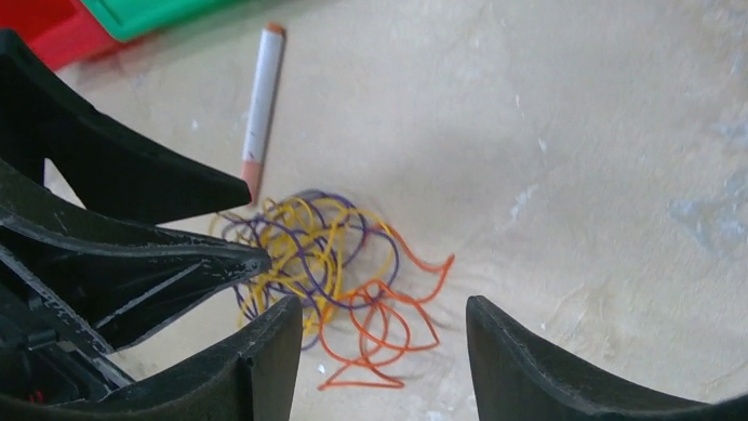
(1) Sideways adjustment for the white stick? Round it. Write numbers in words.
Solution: Seven centimetres to the left
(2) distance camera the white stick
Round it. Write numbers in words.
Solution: Thirty-one centimetres
